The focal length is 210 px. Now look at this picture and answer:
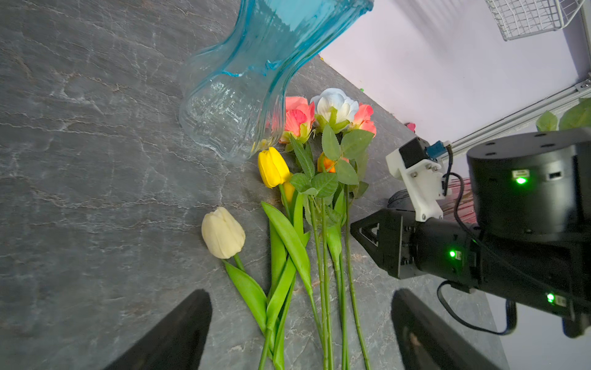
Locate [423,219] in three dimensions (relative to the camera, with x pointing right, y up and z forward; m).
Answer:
(0.127, -0.035, 0.211)

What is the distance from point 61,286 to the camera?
0.145m

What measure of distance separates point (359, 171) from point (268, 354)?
26.4 cm

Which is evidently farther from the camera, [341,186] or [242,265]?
[341,186]

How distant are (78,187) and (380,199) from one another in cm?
43.2

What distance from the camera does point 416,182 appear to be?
9.21 inches

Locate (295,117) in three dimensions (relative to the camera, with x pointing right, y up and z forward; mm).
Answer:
(-3, 82, 280)

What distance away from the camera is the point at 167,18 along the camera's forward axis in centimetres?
27.3

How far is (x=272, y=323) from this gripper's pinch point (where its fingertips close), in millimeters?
135

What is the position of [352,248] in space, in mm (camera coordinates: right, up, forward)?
(86, -97, 328)

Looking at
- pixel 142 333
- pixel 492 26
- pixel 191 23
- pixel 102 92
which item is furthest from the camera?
pixel 492 26

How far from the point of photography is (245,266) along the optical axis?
0.223 metres

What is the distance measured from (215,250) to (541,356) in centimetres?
77.8

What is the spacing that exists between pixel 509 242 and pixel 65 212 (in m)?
0.334

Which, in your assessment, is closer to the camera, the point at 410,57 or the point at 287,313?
the point at 287,313

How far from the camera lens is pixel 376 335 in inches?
11.63

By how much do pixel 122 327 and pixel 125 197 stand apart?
96 mm

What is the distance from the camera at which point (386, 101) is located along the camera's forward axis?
62.5cm

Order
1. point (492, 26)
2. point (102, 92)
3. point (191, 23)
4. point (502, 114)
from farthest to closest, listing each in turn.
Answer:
point (502, 114) > point (492, 26) > point (191, 23) > point (102, 92)

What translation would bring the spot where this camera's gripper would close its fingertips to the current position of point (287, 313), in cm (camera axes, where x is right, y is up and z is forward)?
(-1.1, -7.5, 11.7)

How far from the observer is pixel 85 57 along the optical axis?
0.202 metres

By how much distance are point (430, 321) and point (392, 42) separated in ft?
1.887

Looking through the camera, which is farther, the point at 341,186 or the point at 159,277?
the point at 341,186

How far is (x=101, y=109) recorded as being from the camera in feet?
0.639

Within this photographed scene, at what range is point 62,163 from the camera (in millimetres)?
166

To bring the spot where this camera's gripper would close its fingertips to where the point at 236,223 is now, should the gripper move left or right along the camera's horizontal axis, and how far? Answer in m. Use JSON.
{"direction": "left", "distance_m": 0.060}

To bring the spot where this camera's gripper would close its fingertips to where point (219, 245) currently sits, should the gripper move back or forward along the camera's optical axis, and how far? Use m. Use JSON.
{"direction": "forward", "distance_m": 0.091}
